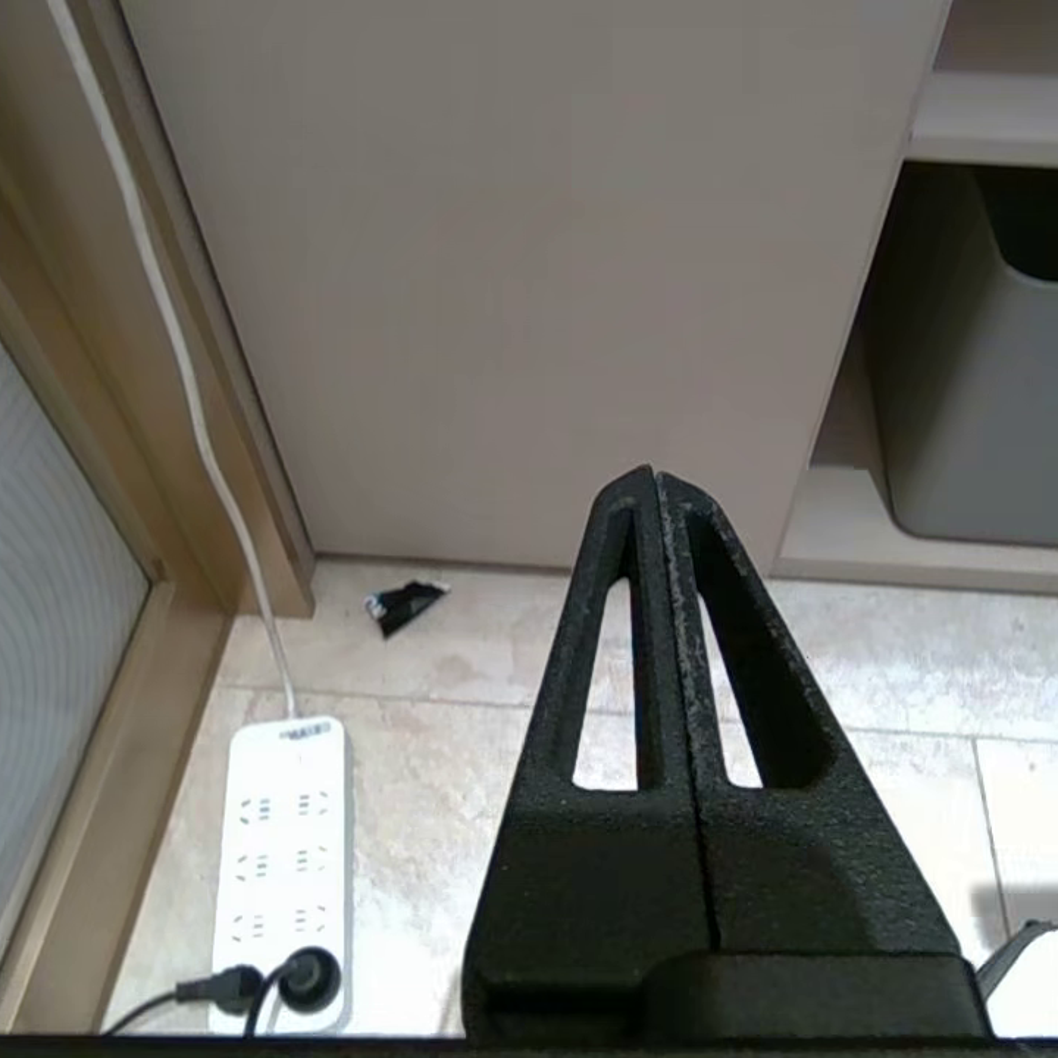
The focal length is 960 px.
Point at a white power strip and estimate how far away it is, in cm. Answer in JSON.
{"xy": [281, 913], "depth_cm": 65.7}
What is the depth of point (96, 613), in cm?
64.4
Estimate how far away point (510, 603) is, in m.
0.838
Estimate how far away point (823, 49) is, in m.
0.462
